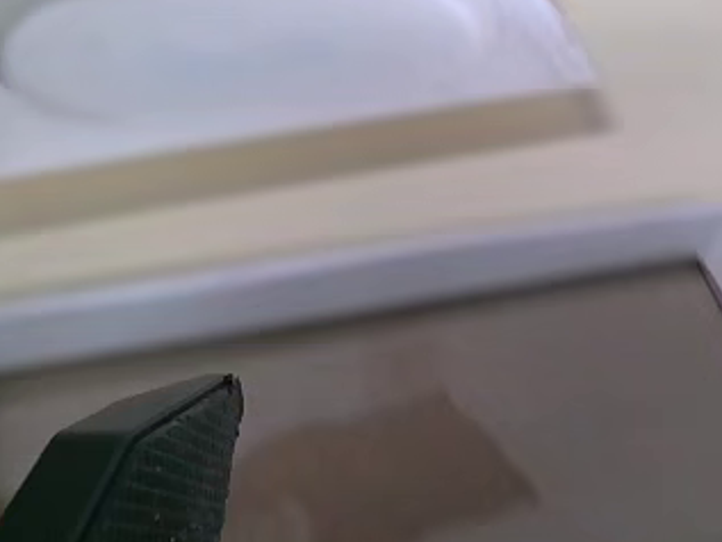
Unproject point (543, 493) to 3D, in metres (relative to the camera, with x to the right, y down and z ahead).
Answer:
(0.037, 0.045, 0.177)

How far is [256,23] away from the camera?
25.4 cm

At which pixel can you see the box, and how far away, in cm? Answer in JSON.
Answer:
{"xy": [322, 288], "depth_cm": 19.9}

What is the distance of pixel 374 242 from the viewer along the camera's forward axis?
0.21m

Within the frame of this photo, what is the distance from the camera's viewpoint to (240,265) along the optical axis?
8.04 inches

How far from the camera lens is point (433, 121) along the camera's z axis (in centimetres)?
24.1

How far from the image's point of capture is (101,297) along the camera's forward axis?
185 millimetres

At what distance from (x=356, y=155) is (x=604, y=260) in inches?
2.64

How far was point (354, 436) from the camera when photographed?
0.18 meters

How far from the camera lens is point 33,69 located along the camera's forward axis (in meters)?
0.23

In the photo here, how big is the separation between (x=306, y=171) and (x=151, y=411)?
14.3 cm

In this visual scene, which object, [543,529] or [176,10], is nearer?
[543,529]

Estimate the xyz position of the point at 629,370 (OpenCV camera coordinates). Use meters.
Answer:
(0.061, 0.022, 0.199)

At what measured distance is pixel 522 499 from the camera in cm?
17.5

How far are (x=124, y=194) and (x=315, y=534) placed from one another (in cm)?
9.2

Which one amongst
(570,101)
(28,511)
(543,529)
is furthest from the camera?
(570,101)

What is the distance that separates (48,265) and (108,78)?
0.192 ft

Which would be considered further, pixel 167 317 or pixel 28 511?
pixel 167 317
